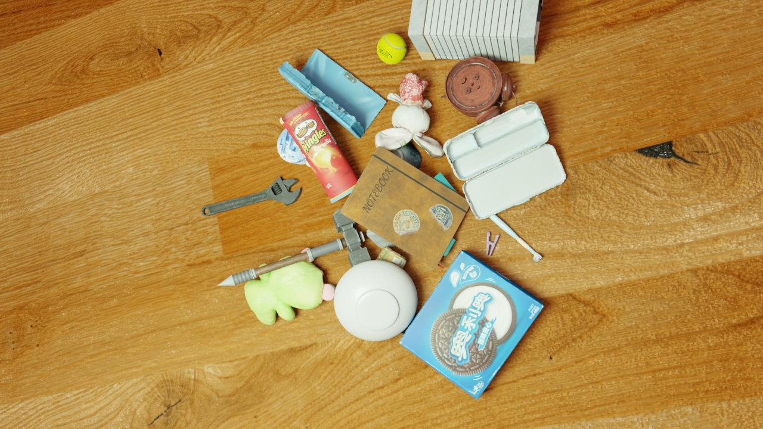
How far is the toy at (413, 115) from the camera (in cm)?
118.3
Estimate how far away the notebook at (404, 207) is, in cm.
114.4
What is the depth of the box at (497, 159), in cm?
111.4
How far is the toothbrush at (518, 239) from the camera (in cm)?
114.0
